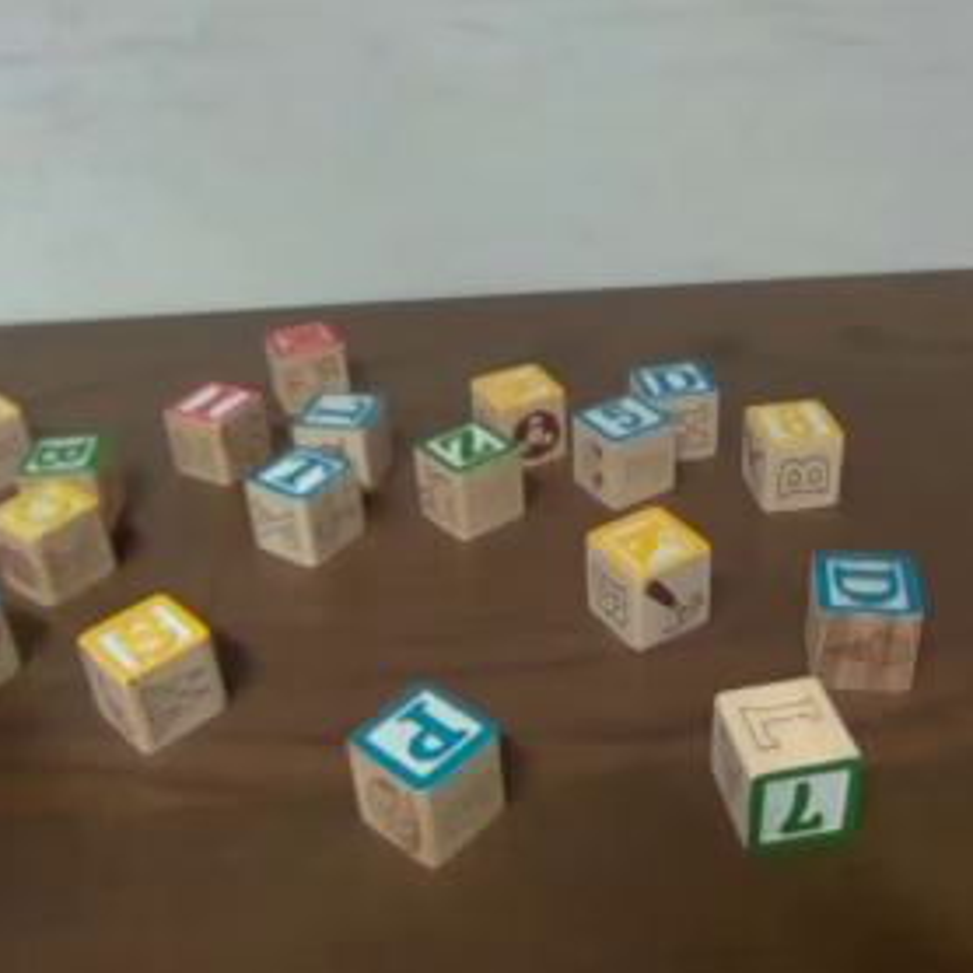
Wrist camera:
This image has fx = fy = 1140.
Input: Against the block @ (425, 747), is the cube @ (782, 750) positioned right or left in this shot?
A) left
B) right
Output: B
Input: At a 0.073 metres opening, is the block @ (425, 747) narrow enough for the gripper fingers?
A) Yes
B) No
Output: A
